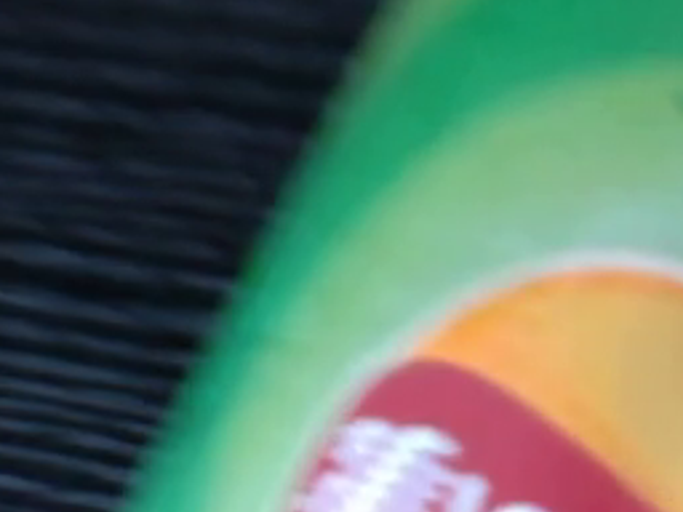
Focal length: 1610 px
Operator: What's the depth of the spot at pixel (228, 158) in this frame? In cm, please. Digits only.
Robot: 20.1
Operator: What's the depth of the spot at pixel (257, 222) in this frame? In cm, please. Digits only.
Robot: 20.0
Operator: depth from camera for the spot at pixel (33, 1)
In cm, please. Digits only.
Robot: 20.4
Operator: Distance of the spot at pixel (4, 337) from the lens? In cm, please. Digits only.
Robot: 20.8
